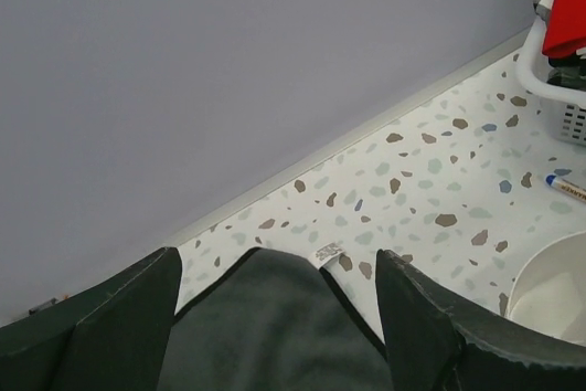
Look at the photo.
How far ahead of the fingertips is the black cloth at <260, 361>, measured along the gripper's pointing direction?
71 millimetres
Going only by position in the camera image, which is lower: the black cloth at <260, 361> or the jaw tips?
the black cloth at <260, 361>
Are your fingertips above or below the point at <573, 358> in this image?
above
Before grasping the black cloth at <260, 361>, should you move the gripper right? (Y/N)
N
